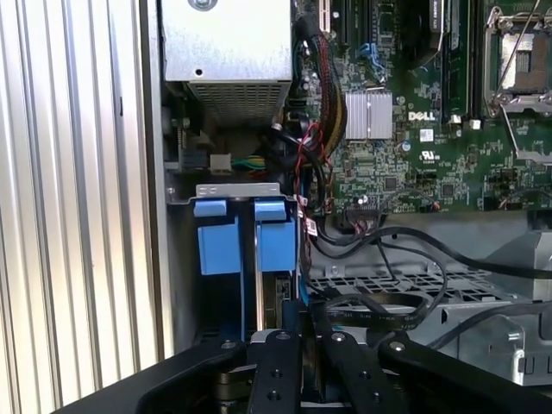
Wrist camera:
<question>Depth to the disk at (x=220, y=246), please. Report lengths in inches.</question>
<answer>Close to 7.1in.</answer>
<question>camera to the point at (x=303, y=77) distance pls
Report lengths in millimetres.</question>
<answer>I'd estimate 307mm.</answer>
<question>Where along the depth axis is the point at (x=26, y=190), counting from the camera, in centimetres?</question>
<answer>Looks like 31.1cm.</answer>
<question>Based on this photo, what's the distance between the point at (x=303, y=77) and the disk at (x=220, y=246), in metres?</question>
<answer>roughly 0.195m</answer>
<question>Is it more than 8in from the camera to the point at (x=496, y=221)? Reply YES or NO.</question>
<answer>YES.</answer>
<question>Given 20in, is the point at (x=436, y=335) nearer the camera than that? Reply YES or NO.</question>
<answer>YES.</answer>
